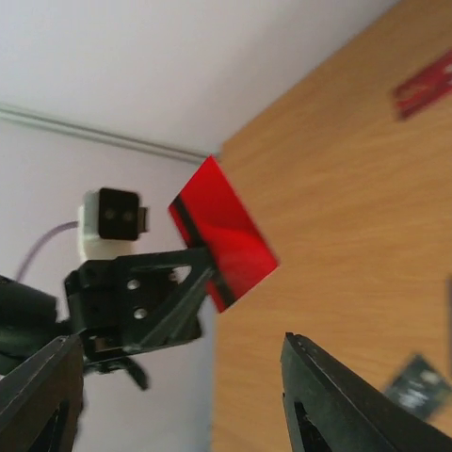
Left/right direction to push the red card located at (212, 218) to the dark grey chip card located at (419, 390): right.
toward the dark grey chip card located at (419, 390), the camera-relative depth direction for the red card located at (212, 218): farther
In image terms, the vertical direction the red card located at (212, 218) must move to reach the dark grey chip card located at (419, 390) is down.
